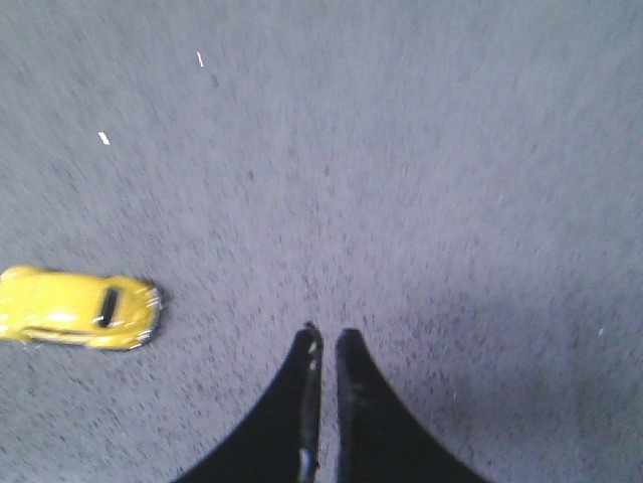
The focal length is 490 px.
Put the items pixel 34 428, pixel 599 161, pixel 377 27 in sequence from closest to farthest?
pixel 34 428 → pixel 599 161 → pixel 377 27

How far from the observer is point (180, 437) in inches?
12.40

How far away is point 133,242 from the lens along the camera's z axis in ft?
1.192

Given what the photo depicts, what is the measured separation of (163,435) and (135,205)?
165 mm

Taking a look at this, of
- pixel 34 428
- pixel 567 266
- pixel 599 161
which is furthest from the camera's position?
pixel 599 161

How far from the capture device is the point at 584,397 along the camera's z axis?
33.1cm

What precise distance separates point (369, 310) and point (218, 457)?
288mm

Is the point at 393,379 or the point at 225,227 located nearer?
the point at 393,379

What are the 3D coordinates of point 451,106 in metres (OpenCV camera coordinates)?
(0.107, -0.105, 0.418)

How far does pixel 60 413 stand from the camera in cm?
31.8

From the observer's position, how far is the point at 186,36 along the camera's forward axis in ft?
1.424

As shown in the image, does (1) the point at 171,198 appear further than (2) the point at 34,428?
Yes

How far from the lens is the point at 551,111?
0.418 metres

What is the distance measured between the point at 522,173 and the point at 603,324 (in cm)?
12.6

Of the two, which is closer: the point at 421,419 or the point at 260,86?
the point at 421,419

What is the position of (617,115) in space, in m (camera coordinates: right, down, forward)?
(0.246, -0.097, 0.419)

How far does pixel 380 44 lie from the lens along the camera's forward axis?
1.439 ft

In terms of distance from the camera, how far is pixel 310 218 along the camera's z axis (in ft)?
1.229

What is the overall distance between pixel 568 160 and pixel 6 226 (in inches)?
17.14

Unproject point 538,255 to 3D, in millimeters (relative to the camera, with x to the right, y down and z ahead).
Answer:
(159, 18, 369)

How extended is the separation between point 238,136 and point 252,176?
0.039 metres

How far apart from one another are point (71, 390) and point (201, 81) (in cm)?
25.7

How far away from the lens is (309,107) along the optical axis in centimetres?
41.3
